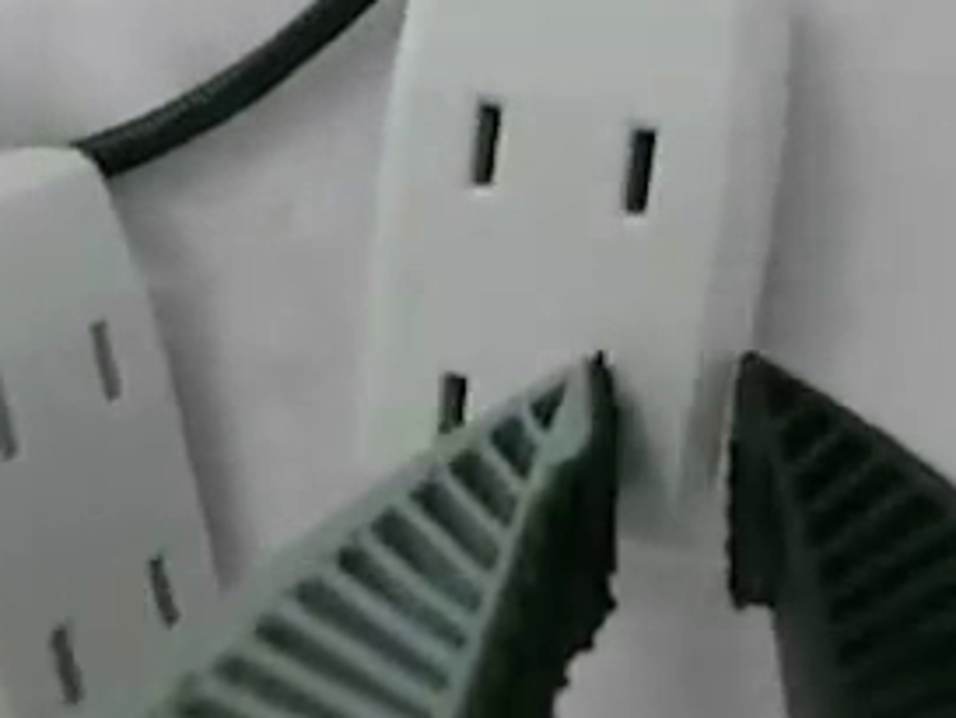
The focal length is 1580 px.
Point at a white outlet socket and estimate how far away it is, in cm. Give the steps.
Location: (572, 110)
Opposite edges: (384, 136), (775, 197)
Apparent size = √((775 - 384)² + (197 - 136)²) = 396 px
True size ≈ 3.1 cm
Distance from the camera = focal length · true size / apparent size = 1580 · 3.1 / 396 = 12.4 cm
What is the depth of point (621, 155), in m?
0.118
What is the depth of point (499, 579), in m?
0.099
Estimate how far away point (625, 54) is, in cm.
11.7
